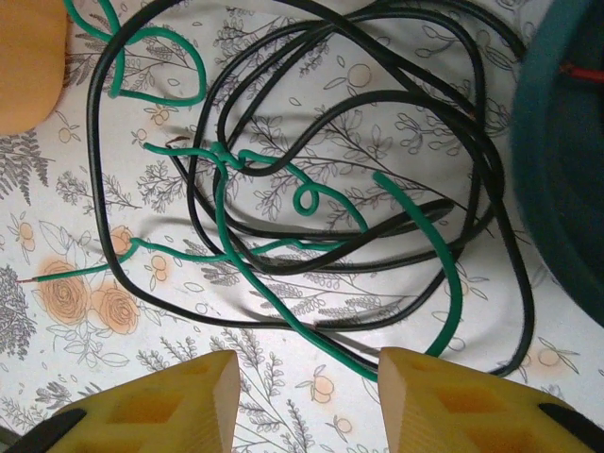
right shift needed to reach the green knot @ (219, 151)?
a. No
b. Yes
a
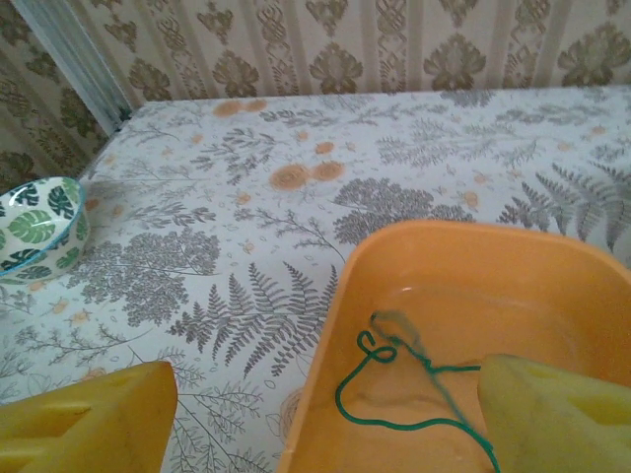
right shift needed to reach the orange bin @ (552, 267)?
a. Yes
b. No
a
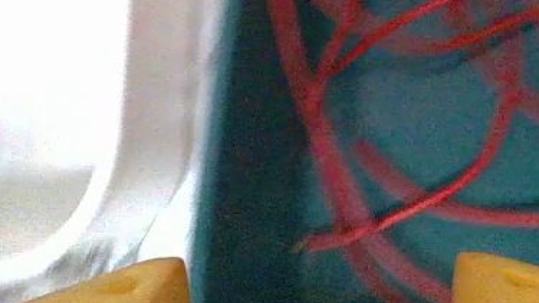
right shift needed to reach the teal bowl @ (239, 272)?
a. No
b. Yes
a
